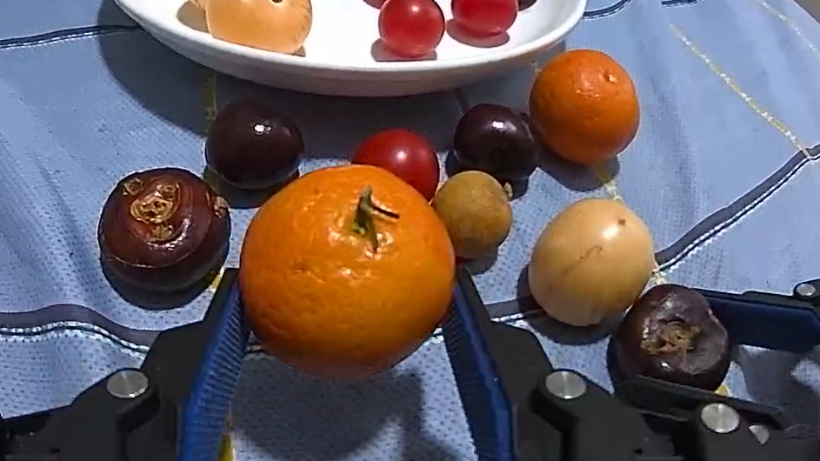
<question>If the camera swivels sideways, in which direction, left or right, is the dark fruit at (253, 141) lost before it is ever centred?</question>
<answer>Right</answer>
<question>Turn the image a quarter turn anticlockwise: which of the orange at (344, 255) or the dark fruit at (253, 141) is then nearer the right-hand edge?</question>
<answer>The orange</answer>
